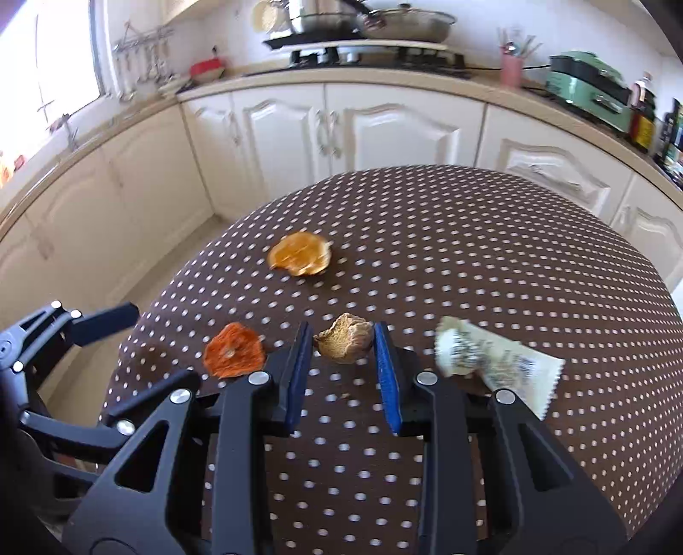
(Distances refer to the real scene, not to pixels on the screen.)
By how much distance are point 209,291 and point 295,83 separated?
68.3cm

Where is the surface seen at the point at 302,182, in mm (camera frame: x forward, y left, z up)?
(866, 140, 277)

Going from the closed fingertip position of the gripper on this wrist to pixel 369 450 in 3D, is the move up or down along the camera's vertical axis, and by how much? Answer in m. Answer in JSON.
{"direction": "down", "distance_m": 0.049}

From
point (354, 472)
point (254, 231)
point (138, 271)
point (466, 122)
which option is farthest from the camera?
point (138, 271)

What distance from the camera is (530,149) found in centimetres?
42.7

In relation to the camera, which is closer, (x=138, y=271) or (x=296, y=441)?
(x=296, y=441)

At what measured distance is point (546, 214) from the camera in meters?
0.21

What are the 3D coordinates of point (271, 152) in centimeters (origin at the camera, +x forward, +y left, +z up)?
(83.4, 24.9, 38.8)

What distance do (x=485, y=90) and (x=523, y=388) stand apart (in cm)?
55.0

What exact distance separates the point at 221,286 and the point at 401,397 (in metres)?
0.14

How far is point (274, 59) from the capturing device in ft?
3.56

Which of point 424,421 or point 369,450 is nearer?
point 424,421

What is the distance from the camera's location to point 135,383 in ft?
0.38

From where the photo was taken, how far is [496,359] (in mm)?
114

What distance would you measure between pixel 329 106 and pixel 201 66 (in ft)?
4.17

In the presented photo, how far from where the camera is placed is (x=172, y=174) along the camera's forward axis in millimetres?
1000

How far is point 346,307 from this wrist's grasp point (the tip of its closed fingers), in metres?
0.03

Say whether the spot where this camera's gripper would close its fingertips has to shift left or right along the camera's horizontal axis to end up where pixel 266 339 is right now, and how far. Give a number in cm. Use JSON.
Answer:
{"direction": "left", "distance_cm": 4.5}

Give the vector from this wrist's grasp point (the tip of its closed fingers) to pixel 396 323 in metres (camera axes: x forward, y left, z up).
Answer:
(0.016, -0.029, 0.003)

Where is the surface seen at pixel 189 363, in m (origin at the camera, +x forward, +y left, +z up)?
(0.128, 0.090, -0.059)

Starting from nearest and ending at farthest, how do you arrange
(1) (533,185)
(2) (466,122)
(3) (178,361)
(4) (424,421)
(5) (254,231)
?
(4) (424,421), (3) (178,361), (5) (254,231), (1) (533,185), (2) (466,122)

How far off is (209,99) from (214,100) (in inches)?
1.23

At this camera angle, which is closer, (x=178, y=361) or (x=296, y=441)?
(x=296, y=441)

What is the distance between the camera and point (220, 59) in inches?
47.49

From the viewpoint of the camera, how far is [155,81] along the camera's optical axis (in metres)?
1.02

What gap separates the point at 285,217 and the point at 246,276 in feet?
0.22

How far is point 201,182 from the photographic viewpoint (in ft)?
3.85
